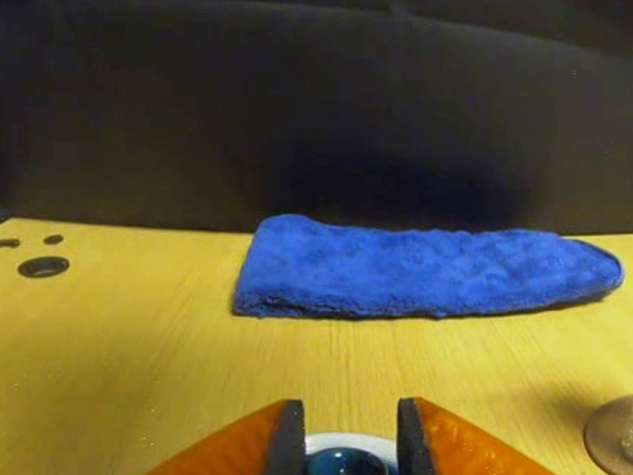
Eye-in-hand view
depth reading for the point at (577,38) ... 36.1 cm
distance from camera to the point at (245,169) ... 45.8 cm
camera-to-point at (132,30) distance ... 36.8 cm
farthest of the point at (69,114) and the point at (456,363) ... the point at (69,114)
true distance the point at (335,347) to the point at (245,169) ... 22.4 cm
depth reading for the point at (335,347) ... 33.0 cm
